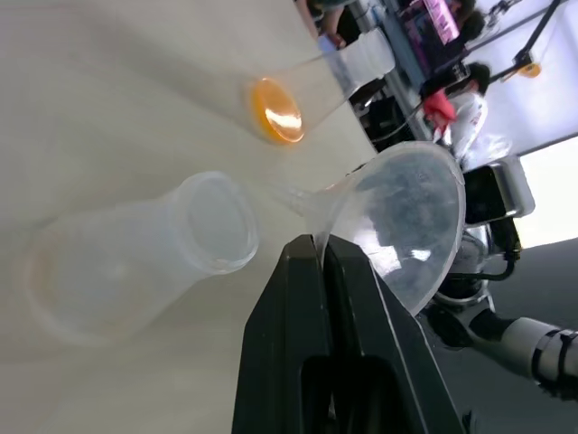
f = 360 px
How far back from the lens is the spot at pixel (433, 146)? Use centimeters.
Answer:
12.9 centimeters
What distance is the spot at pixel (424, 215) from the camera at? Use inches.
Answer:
5.5 inches
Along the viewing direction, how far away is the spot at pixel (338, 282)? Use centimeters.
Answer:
7.2 centimeters
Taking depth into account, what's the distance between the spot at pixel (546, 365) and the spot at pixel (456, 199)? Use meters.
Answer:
0.357 meters
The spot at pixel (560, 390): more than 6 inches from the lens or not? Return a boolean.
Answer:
true
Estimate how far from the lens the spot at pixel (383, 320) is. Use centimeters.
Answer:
6.3 centimeters
